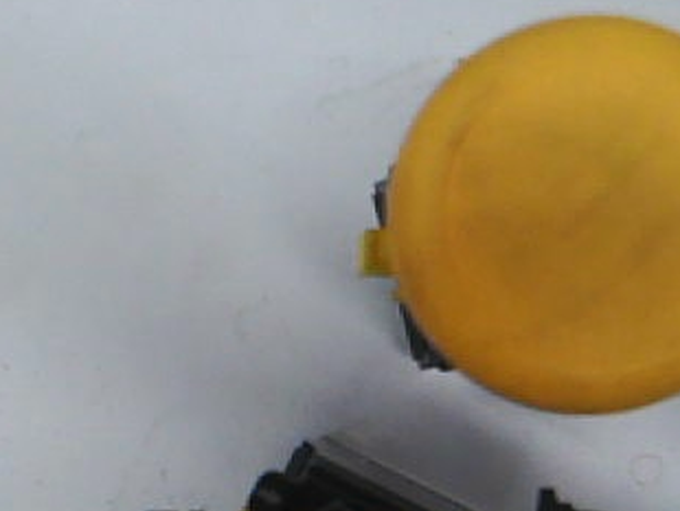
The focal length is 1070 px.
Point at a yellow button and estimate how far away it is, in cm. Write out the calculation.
Pixel: (591, 189)
Endpoints: (517, 397), (665, 29)
Span in pixels = √((665 − 517)² + (397 − 29)²) = 397 px
Real span ≈ 3.7 cm
Depth = focal length × real span ÷ span in pixels = 1070 × 3.7 ÷ 397 = 10.0 cm
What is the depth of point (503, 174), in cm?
10.0
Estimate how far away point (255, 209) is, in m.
0.176
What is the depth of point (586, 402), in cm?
10.3
